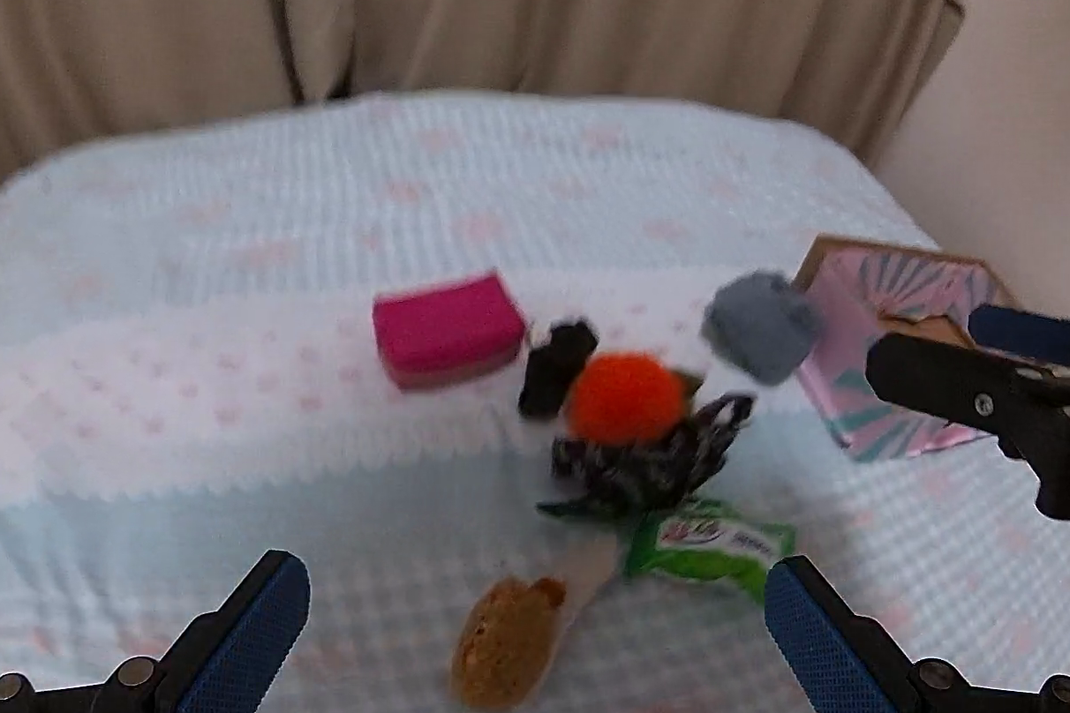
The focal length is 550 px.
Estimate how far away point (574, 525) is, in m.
0.336
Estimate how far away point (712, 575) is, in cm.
30.8
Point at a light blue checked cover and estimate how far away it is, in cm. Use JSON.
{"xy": [109, 383], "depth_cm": 32.9}
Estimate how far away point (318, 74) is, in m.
0.597
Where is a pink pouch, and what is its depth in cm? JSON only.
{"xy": [442, 334], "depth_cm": 36.6}
